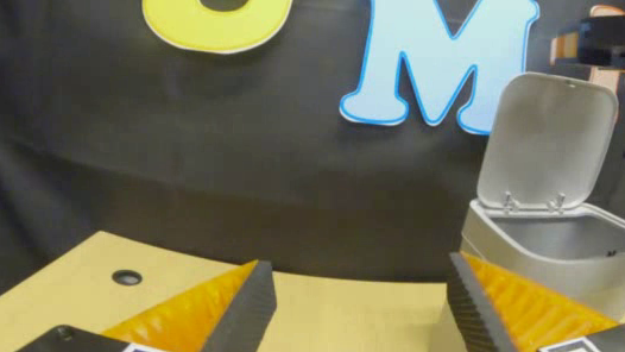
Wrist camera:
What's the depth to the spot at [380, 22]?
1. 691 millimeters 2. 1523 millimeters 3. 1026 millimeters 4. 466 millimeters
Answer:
4
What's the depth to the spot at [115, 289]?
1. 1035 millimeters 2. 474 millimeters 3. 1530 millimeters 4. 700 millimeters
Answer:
2
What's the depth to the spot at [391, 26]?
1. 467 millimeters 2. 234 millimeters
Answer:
1
